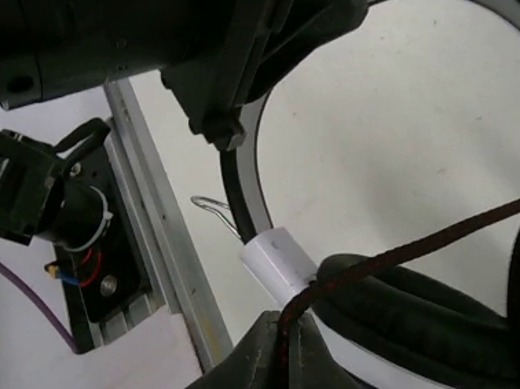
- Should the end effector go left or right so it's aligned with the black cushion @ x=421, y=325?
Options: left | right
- right
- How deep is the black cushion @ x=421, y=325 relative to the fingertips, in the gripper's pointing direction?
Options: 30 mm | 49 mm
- 30 mm
